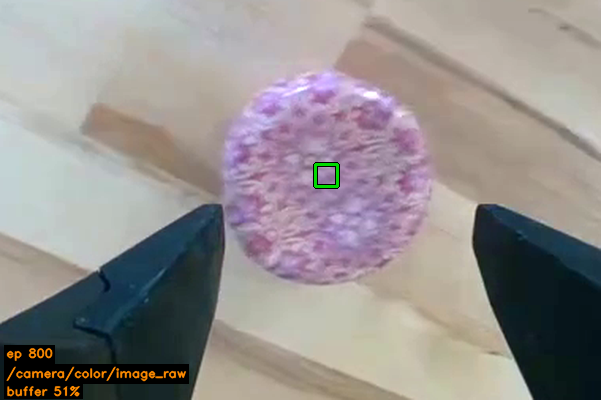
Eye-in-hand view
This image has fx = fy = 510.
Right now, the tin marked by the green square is three centimetres from the gripper tips.
